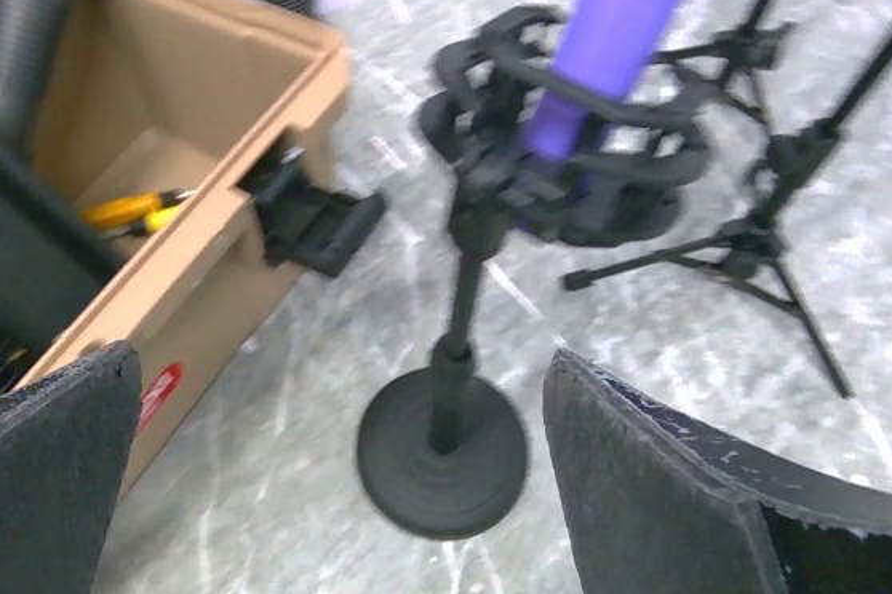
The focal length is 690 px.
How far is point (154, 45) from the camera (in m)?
0.483
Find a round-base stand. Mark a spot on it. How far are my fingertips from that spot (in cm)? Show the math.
Where the fingertips would meet: at (340, 360), depth ≈ 14.9 cm
Round-base stand: at (443, 494), depth ≈ 41.5 cm
Ahead = object depth − fingertip depth = 41.5 − 14.9 = 26.6 cm
Right of the fingertips ≈ 5.1 cm
Down from the fingertips ≈ 11.2 cm
Straight-line distance = √(ahead² + right² + down²) = √(26.6² + 5.1² + 11.2²) = 29.3 cm
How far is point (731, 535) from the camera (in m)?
0.072
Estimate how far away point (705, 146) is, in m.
0.231
